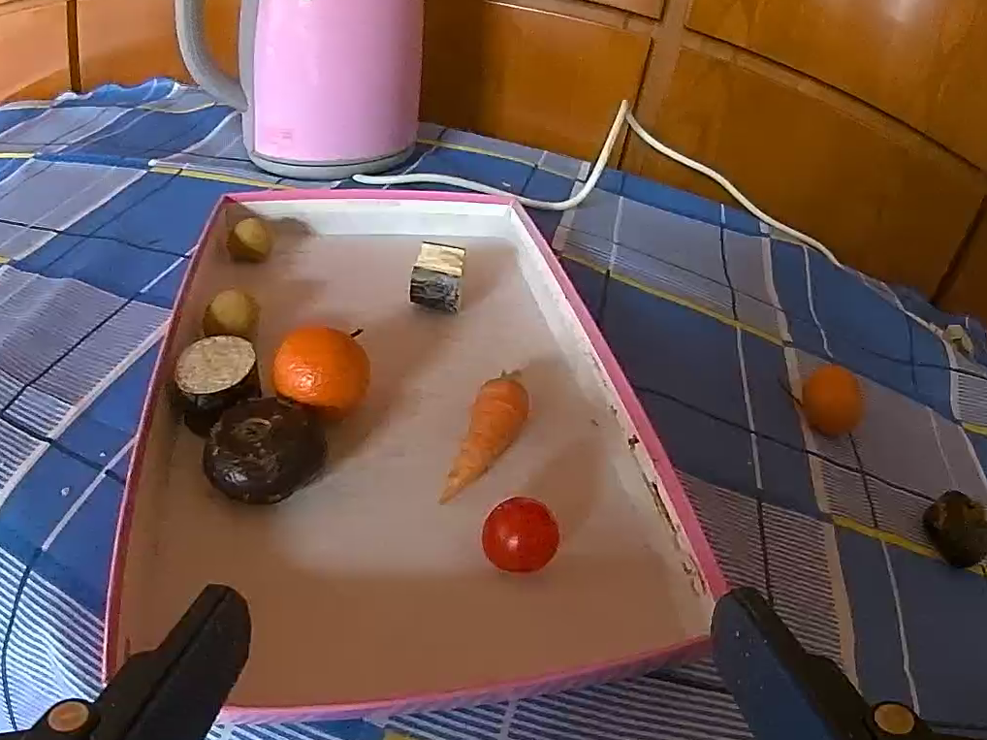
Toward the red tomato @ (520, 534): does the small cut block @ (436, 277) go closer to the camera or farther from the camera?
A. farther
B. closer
B. closer

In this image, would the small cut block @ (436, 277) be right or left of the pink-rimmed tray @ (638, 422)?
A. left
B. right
A. left

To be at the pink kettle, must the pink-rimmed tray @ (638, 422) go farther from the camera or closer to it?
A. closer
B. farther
B. farther

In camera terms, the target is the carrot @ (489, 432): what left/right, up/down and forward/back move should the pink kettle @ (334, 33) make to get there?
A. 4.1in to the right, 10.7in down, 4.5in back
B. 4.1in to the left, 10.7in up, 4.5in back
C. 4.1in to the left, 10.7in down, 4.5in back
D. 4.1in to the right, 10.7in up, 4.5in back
A. 4.1in to the right, 10.7in down, 4.5in back

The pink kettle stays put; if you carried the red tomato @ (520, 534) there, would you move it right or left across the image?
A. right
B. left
B. left

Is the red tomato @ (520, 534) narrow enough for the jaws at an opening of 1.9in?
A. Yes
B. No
A. Yes

